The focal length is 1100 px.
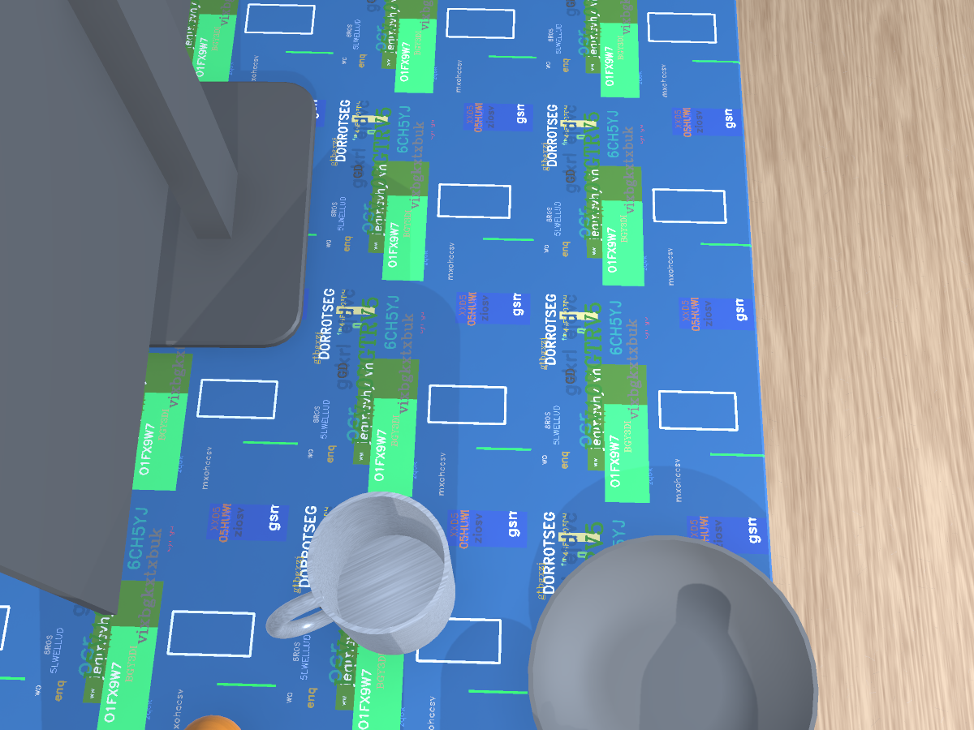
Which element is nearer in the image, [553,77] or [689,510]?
[689,510]

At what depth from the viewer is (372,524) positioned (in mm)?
695

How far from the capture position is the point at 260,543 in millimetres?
737

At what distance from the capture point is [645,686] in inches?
27.59

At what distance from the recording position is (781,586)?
56.36 inches

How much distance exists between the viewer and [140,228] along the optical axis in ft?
2.23

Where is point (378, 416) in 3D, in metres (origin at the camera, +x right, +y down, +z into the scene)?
(-0.076, 0.036, 0.768)

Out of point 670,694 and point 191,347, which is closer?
point 670,694

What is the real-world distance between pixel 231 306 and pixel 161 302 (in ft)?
0.17

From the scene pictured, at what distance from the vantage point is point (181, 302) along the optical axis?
788 mm

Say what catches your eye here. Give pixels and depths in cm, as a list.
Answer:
- monitor (96, 253): 60.4 cm

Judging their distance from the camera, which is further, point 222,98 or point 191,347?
point 222,98

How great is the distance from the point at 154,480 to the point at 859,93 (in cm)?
133.2

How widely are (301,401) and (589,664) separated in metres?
0.27

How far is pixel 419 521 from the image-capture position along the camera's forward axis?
67.0cm

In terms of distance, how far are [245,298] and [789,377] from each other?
95.4cm

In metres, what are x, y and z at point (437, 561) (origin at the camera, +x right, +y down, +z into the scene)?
(-0.033, 0.130, 0.729)

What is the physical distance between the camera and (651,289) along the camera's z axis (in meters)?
0.80
